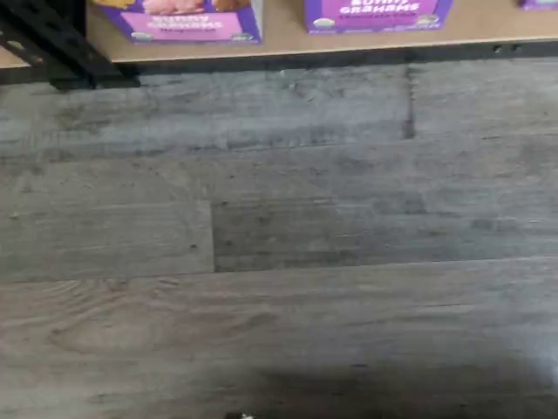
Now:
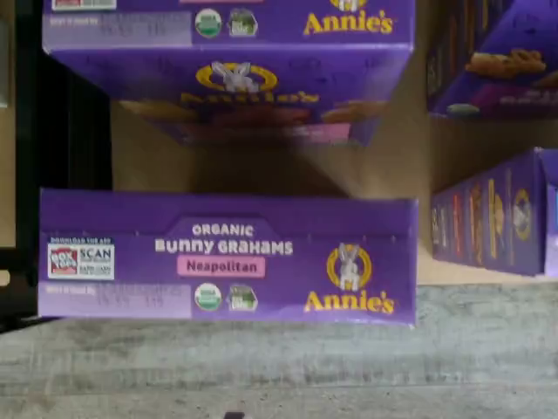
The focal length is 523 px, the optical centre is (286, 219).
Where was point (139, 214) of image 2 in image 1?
out of view
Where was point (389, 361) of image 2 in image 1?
[287, 131]
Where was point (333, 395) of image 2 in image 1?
[247, 156]
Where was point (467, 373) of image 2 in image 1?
[341, 137]
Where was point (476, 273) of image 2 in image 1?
[335, 42]
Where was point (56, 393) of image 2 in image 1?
[44, 161]
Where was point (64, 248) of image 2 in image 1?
out of view
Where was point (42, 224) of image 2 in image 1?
out of view
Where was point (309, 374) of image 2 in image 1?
[230, 142]
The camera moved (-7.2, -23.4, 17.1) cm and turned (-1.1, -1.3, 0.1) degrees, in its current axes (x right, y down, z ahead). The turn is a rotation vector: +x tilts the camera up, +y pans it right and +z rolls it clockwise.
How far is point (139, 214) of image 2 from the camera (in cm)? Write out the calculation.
In image 1: out of view, so can't triangulate
Depth by eye ≈ 18.9 cm
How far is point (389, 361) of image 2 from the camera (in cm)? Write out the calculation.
In image 1: (287, 131)
Lens distortion: small
With the camera's turn undone = (287, 131) rotated by (1.1, 1.3, -0.1) degrees = (299, 121)
Parallax in y = 121 - 361 = -240 px
Pixels from centre = 121 - 219 = -98 px
Depth = (focal length × move down - pixels from centre × move ahead) / parallax = (523 × (-23.4) - (-98) × 17.1) / (-240) = (-12238.2 - (-1675.8)) / (-240) = -10562.4 / (-240) = 44.0 cm
